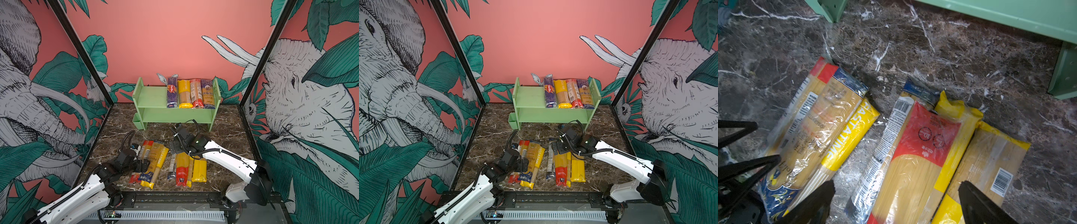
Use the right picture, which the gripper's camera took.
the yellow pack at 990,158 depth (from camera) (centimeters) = 21.5
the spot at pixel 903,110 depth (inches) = 9.4
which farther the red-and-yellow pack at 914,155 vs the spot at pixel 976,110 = spot at pixel 976,110
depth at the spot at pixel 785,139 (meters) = 0.258
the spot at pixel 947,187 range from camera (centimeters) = 23.5
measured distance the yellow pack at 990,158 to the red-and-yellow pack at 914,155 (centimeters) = 13.6
